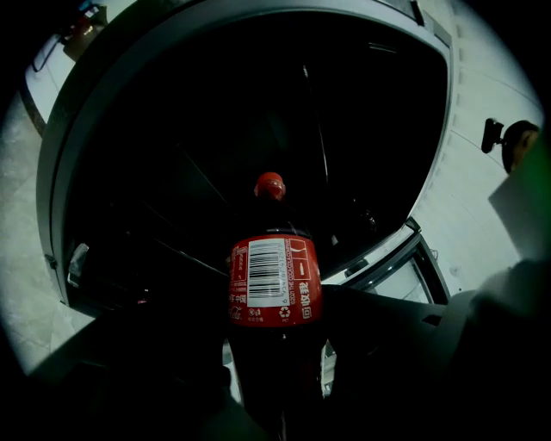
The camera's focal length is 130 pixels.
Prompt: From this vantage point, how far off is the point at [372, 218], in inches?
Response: The depth is 9.6 in.

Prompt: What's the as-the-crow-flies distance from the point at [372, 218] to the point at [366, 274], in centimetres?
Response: About 11.8 cm, straight-line.

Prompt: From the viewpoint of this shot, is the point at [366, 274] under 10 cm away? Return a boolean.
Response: false

